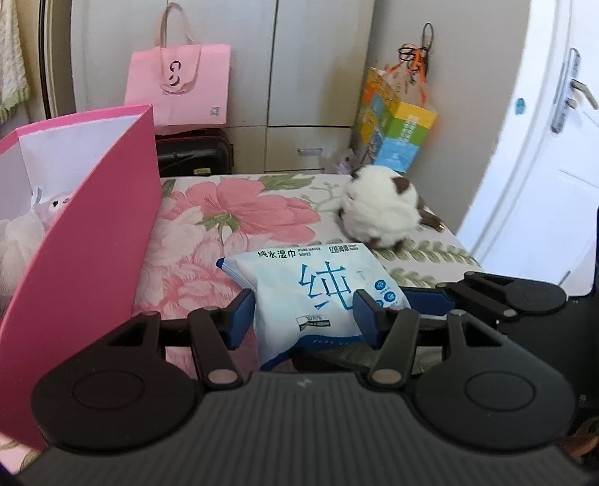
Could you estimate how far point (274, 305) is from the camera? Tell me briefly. From the viewpoint of this photo, point (274, 305) is 14.8cm away.
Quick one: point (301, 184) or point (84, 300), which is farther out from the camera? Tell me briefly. Of the two, point (84, 300) and point (301, 184), the farther is point (301, 184).
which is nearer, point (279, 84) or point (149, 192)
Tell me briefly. Of point (279, 84) and point (149, 192), the camera is closer to point (149, 192).
